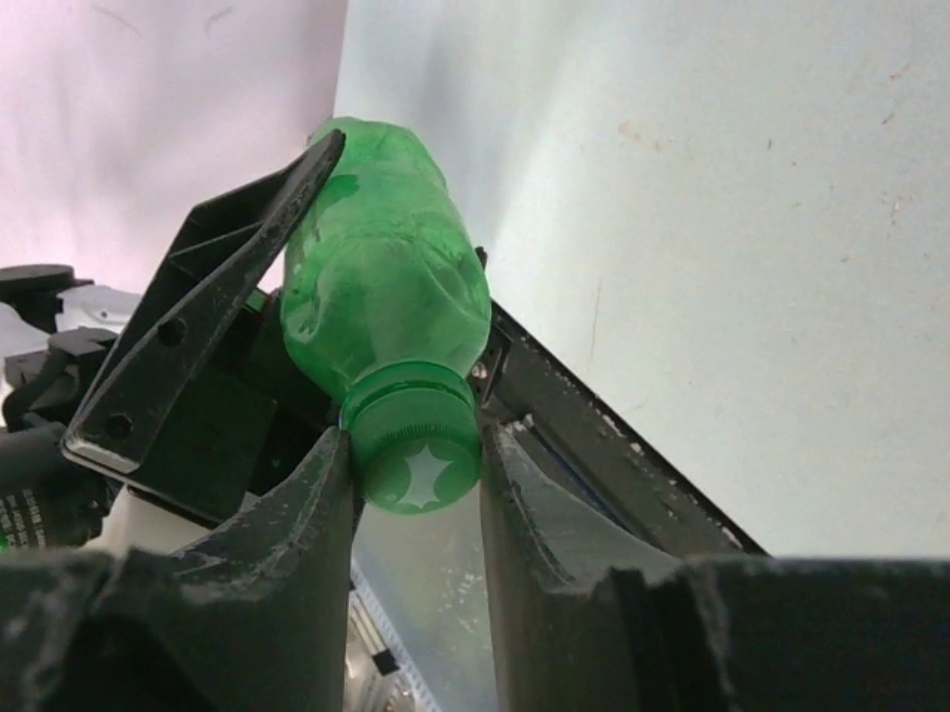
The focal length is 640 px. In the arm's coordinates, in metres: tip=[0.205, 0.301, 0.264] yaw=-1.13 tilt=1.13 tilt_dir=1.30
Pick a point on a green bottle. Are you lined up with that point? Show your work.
Green bottle: at (382, 289)
Spot straight below the gripper: (914, 315)
Error right in the image ~ -0.028 m
Error up in the image ~ 0.030 m
Image right, in the arm's axes = (cos(yaw), sin(yaw)) = (cos(-1.13), sin(-1.13)) = (0.427, -0.904)
Image up, in the arm's axes = (-sin(yaw), cos(yaw)) = (0.904, 0.427)
Move = error right * image right + error up * image up = -0.028 * (0.427, -0.904) + 0.030 * (0.904, 0.427) = (0.015, 0.038) m
Goal = tip + move = (0.205, 0.301) + (0.015, 0.038) = (0.220, 0.339) m
Distance to move = sqrt(0.015**2 + 0.038**2) = 0.041 m
Lined up (within 0.02 m)? 0.041 >= 0.02, so no
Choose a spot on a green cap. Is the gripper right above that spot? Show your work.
Green cap: at (423, 472)
Spot straight below the gripper: (914, 315)
Error right in the image ~ 0.011 m (measured in the arm's xy plane; from this camera angle, the point appears left of the landing spot)
Error up in the image ~ -0.004 m
Image right, in the arm's axes = (cos(yaw), sin(yaw)) = (cos(-1.13), sin(-1.13)) = (0.427, -0.904)
Image up, in the arm's axes = (-sin(yaw), cos(yaw)) = (0.904, 0.427)
Move = error right * image right + error up * image up = 0.011 * (0.427, -0.904) + (-0.004) * (0.904, 0.427) = (0.001, -0.012) m
Goal = tip + move = (0.205, 0.301) + (0.001, -0.012) = (0.206, 0.289) m
Distance to move = sqrt(0.001**2 + (-0.012)**2) = 0.012 m
Lined up (within 0.02 m)? 0.012 < 0.02, so yes
